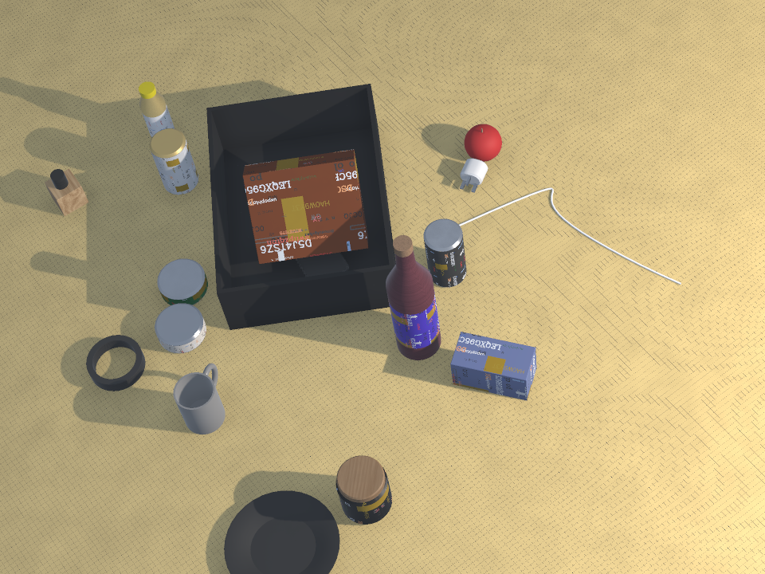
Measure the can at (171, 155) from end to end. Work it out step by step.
True size ≈ 12.9 cm
Edge pixels: (162, 130), (186, 193)
Size in pixels = √((186 - 162)² + (193 - 130)²) = 67 px
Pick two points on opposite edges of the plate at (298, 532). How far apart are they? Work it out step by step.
True size ≈ 17.8 cm
Edge pixels: (227, 532), (338, 532)
Size in pixels = 338 - 227 = 111 px
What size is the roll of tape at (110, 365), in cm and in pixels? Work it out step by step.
True size ≈ 9.7 cm
Edge pixels: (90, 376), (141, 350)
Size in pixels = √((141 - 90)² + (376 - 350)²) = 57 px
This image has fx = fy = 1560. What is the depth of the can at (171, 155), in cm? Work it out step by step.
Distance from the camera = focal length · true size / size in pixels = 1560 · 12.9 / 67 = 300.4 cm
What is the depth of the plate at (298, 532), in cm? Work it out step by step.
Distance from the camera = focal length · true size / size in pixels = 1560 · 17.8 / 111 = 250.2 cm
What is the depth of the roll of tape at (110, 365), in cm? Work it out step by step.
Distance from the camera = focal length · true size / size in pixels = 1560 · 9.7 / 57 = 265.5 cm
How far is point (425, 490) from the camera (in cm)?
250.1
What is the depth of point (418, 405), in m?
2.584
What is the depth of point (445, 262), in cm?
262.8
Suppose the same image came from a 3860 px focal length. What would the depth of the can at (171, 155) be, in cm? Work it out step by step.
Distance from the camera = focal length · true size / size in pixels = 3860 · 12.9 / 67 = 743.2 cm
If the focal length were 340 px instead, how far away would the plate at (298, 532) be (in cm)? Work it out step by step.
Distance from the camera = focal length · true size / size in pixels = 340 · 17.8 / 111 = 54.5 cm
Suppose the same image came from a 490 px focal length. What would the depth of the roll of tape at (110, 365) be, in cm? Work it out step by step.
Distance from the camera = focal length · true size / size in pixels = 490 · 9.7 / 57 = 83.4 cm
